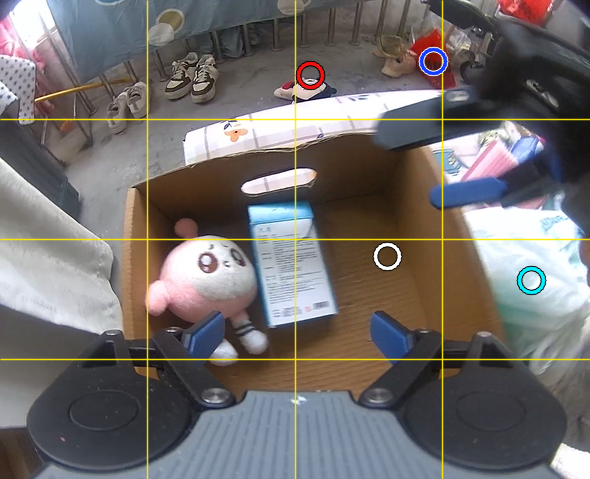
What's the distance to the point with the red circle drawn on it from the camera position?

About 107.0 centimetres.

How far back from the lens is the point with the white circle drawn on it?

30.5 centimetres from the camera.

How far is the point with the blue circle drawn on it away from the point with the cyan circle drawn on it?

Roughly 133.5 centimetres.

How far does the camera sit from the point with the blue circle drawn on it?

97.5 centimetres from the camera.

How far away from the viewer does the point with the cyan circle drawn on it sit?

The depth is 16.4 centimetres.

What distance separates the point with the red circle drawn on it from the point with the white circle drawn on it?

They're about 111.2 centimetres apart.

